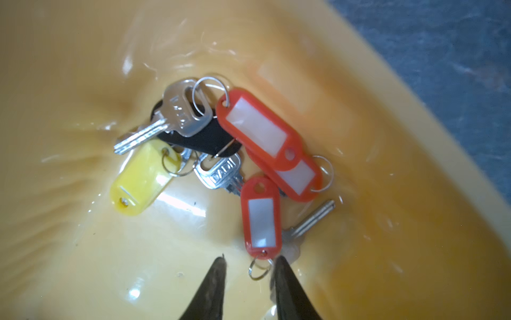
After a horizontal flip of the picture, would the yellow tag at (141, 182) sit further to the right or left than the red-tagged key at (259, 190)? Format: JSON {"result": "right"}
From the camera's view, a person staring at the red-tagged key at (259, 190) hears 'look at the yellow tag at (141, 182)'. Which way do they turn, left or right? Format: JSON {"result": "left"}
